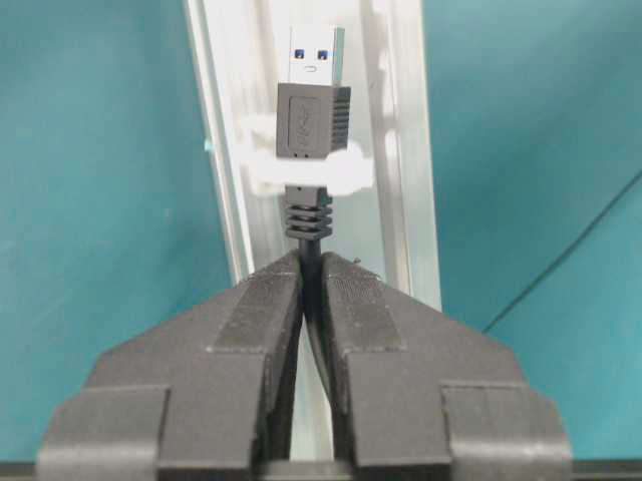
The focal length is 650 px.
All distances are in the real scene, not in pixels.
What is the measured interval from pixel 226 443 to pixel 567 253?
21.6 cm

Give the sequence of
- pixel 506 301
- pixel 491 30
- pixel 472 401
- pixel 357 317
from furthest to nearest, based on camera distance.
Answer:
pixel 506 301 → pixel 491 30 → pixel 357 317 → pixel 472 401

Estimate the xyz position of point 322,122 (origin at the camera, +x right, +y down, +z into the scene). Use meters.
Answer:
(0.000, -0.029, 0.147)

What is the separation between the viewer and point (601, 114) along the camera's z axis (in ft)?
0.800

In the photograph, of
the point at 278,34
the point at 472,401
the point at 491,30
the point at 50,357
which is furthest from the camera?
the point at 491,30

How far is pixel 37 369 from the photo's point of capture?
0.190 metres

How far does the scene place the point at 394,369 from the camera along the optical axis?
81 millimetres

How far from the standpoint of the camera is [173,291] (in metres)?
0.199

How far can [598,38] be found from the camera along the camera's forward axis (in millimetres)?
235

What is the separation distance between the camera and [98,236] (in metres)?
0.187

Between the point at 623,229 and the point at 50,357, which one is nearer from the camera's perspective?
the point at 50,357

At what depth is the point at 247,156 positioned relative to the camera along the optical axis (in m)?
0.174

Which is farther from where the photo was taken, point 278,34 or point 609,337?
point 609,337

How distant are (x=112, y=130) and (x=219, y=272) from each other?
0.174 feet

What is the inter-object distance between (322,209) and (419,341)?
0.232ft

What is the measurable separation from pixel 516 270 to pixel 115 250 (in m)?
0.148

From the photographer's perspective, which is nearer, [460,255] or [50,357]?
[50,357]

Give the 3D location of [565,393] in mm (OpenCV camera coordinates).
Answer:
(103, 60, 273)

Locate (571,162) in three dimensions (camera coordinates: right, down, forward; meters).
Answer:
(0.095, -0.034, 0.245)

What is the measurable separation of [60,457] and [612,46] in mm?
239

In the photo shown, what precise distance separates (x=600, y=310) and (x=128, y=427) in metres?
0.242

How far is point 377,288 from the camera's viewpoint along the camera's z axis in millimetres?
118

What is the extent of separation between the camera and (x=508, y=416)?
7.3cm
